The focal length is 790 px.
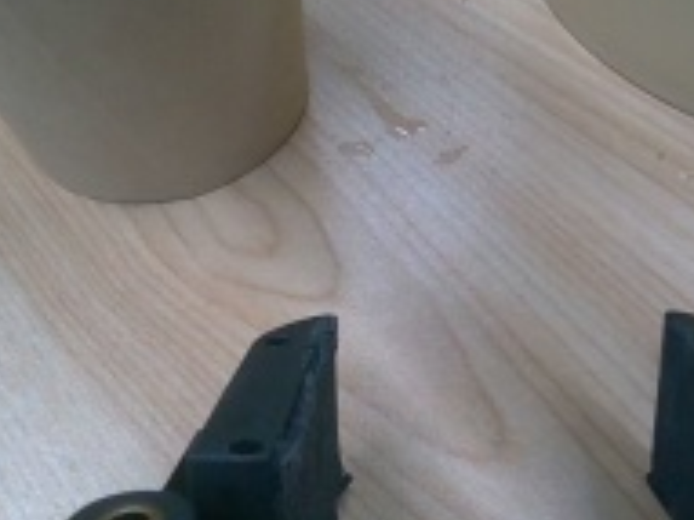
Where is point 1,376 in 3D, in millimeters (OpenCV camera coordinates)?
(-51, 18, 123)

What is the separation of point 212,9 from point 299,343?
54mm

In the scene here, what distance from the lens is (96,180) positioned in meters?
0.137

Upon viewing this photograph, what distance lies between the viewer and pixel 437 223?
13.3cm

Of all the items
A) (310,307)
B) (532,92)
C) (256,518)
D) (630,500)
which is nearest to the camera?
(256,518)

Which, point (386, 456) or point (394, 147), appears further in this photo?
point (394, 147)

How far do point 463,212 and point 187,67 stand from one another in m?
0.049

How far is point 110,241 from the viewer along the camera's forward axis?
137 millimetres

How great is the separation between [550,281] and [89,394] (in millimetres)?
72

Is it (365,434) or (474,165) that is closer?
(365,434)

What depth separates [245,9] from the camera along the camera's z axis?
0.121 meters

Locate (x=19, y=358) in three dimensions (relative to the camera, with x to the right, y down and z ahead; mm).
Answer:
(-49, 15, 125)

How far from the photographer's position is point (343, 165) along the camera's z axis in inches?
5.62

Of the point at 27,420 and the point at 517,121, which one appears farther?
the point at 517,121

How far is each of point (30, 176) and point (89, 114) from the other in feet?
0.098

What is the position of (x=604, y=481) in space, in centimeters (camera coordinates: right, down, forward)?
(3.6, 3.0, 10.4)

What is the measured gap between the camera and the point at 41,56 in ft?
0.378

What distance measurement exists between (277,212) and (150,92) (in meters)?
0.029

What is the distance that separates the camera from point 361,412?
0.114m

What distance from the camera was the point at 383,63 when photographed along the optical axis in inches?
6.21

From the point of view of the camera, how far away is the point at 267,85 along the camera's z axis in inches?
5.30

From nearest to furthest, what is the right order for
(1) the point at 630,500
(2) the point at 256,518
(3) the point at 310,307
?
1. (2) the point at 256,518
2. (1) the point at 630,500
3. (3) the point at 310,307

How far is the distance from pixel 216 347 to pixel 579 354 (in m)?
0.055
